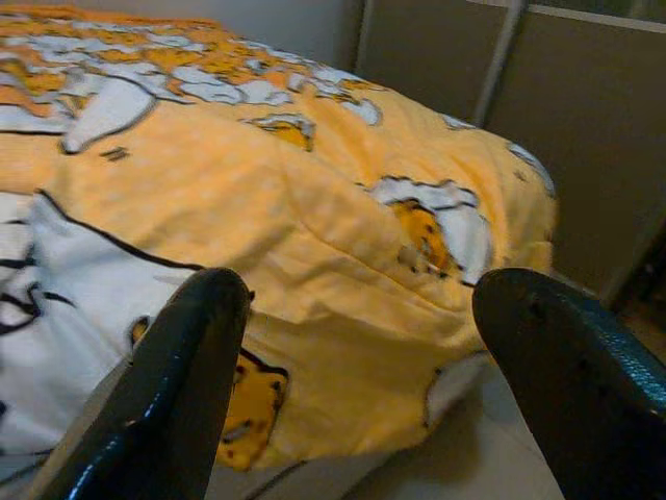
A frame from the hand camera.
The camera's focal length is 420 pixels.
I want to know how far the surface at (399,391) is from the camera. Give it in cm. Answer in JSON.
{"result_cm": 48.6}
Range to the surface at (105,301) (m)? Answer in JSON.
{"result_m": 0.313}
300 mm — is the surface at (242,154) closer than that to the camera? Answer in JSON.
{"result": false}
